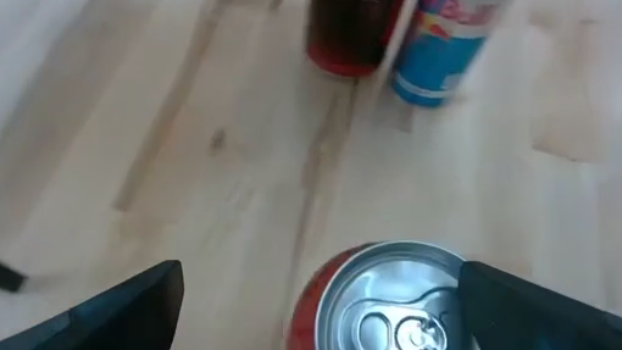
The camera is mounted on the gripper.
Q1. What lateral correction lines the TCP up with the red can seen at (x=354, y=11)?
1) 3.1 cm left
2) 3.1 cm right
A1. 2)

Q2. How far is the red can seen at (x=354, y=11) from me, looking through this camera?
1) 24.4 cm
2) 15.7 cm
3) 10.1 cm
4) 37.9 cm
A2. 1)

Q3. Measure how far the red can seen at (x=354, y=11) sits above or below the gripper's centerline in the wrist view.
1) 8.8 cm down
2) 8.8 cm up
A3. 2)

